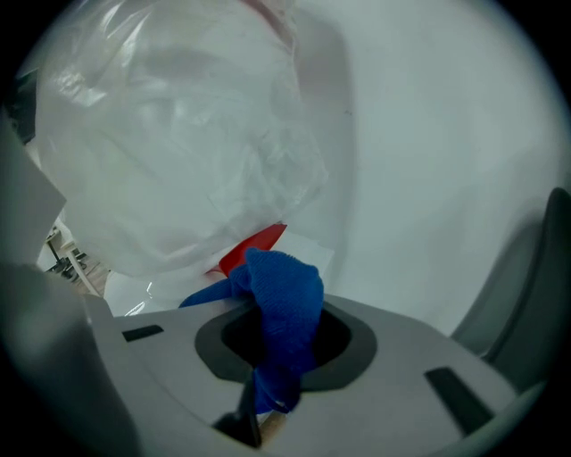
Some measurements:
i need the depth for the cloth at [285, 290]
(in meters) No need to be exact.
Roughly 0.07 meters.
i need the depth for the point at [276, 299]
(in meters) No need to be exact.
Roughly 0.07 meters.
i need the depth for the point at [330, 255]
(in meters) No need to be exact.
Roughly 0.21 meters.
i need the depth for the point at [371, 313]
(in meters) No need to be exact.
Roughly 0.06 meters.
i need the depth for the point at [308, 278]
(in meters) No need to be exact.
Roughly 0.08 meters.
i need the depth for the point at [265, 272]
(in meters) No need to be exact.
Roughly 0.08 meters.
